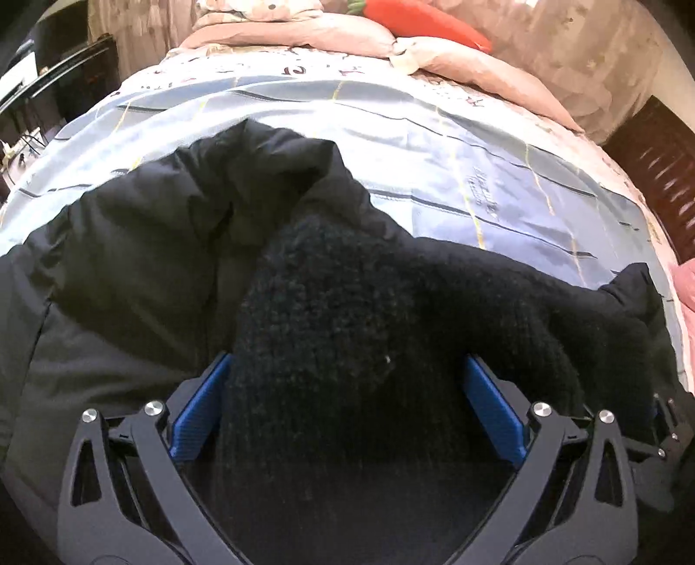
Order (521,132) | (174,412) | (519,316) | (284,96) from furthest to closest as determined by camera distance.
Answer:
(521,132), (284,96), (519,316), (174,412)

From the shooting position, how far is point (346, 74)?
0.373 metres

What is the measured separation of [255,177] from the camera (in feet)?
0.318

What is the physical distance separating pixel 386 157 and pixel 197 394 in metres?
0.233

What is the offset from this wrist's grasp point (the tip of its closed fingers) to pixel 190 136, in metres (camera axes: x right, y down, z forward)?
(-0.154, -0.173, 0.071)

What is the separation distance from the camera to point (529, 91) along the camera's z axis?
20.23 inches

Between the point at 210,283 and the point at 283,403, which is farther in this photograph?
the point at 210,283

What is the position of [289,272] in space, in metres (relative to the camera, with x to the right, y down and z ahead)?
(-0.017, -0.001, 0.078)

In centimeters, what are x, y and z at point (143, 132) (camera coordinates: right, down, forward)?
(-23.4, -16.5, 20.5)

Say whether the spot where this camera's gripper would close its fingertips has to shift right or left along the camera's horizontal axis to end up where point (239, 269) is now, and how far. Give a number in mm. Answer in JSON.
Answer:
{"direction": "left", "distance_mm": 44}

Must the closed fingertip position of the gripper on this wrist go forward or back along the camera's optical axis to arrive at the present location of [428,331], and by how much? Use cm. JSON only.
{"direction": "back", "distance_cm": 4.5}

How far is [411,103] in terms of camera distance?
32.3 cm

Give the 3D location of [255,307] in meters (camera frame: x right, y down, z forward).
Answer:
(-0.027, 0.009, 0.076)

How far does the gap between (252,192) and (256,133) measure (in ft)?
0.091

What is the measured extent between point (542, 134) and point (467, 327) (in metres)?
0.640

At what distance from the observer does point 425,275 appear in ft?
0.287

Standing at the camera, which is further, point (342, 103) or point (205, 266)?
point (342, 103)

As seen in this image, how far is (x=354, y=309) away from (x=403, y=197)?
14.9cm

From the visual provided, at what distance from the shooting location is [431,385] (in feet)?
0.260

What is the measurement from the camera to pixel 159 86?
0.309 metres

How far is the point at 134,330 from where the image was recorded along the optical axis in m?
0.080

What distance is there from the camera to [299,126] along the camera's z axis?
9.14 inches

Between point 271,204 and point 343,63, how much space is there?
0.544 m

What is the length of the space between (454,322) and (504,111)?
634mm

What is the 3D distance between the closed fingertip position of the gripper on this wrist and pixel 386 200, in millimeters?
116

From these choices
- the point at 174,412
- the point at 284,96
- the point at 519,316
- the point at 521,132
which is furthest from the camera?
the point at 521,132
